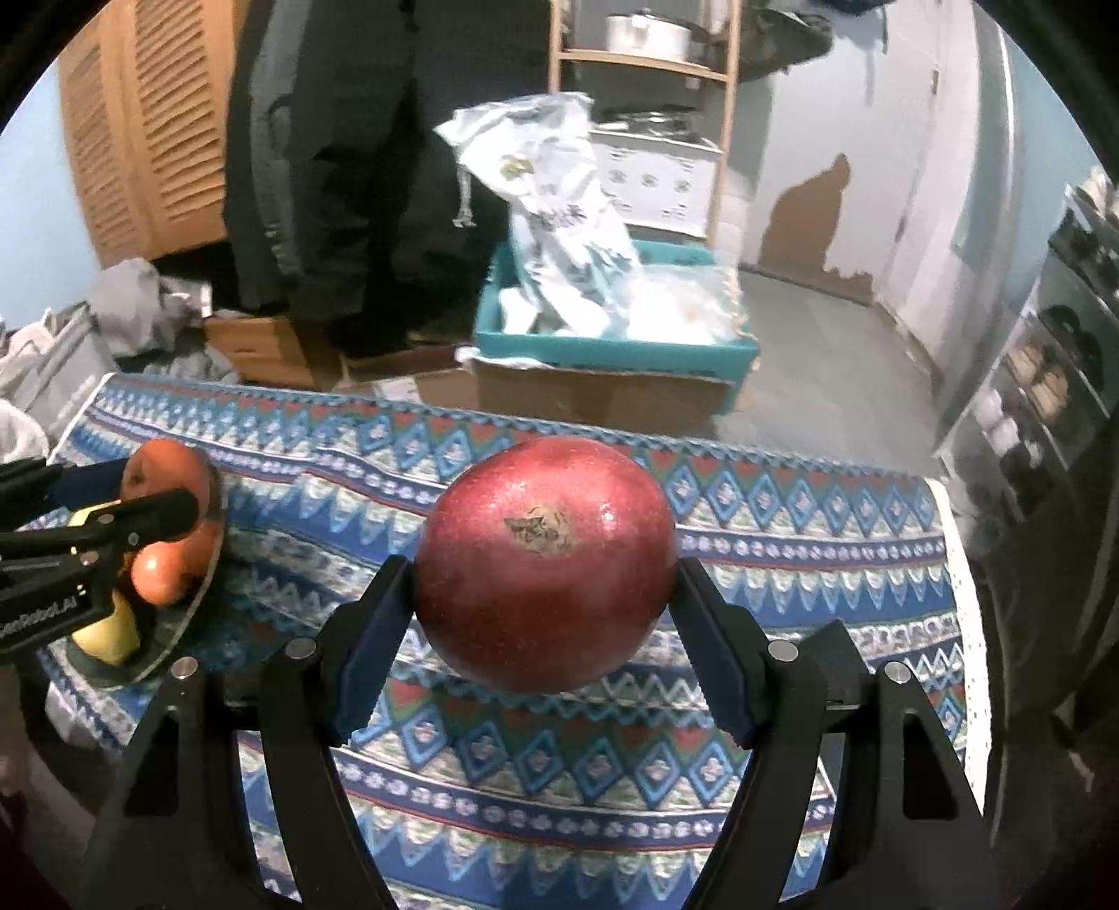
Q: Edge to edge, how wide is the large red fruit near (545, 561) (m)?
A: Looks like 0.064 metres.
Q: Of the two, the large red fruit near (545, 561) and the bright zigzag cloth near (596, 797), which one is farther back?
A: The bright zigzag cloth is farther.
